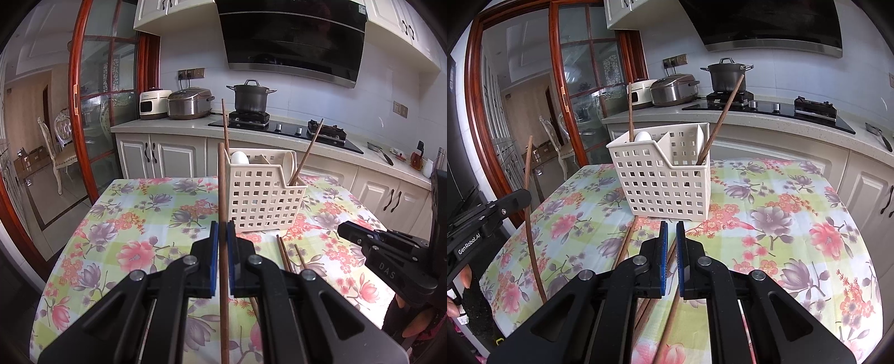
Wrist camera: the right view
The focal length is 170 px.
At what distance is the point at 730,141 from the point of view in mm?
666

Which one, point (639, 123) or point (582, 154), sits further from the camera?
point (582, 154)

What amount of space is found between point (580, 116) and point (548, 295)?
141.4cm

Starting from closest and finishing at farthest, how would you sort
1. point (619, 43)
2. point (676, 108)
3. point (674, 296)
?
point (674, 296) → point (676, 108) → point (619, 43)

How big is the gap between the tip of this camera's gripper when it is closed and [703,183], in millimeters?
127

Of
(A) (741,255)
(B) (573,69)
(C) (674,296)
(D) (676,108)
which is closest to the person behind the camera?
(C) (674,296)

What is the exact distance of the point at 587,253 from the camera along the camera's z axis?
0.26 meters

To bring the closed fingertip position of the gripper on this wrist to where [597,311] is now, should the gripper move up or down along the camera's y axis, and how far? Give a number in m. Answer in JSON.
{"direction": "down", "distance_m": 0.019}

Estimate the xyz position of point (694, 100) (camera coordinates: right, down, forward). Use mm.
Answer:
(158, -596, 1108)

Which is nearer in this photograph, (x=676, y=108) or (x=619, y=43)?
(x=676, y=108)

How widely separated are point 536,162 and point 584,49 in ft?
14.24

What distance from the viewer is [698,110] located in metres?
0.72

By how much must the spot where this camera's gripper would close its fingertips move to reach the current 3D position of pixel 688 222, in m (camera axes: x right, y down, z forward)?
(0.029, 0.027, 0.163)

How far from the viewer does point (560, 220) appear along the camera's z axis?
346 millimetres

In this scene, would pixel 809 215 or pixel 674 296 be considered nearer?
pixel 674 296

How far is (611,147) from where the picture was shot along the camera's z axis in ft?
0.81

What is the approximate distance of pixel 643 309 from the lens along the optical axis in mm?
170

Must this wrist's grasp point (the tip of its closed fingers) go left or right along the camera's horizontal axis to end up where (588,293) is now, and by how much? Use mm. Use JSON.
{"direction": "left", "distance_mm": 35}

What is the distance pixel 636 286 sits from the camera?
0.07m

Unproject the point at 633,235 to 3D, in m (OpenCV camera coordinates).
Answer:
(-0.067, 0.087, 0.284)

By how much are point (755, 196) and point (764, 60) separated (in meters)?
1.01

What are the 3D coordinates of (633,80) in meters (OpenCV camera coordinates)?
(-0.373, -1.027, 1.435)

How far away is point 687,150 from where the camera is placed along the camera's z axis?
0.30 meters

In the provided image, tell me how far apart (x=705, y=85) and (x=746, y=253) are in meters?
1.27

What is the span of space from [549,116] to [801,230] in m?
6.35

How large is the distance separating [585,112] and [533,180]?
2806 millimetres

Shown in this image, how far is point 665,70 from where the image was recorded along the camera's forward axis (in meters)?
1.28
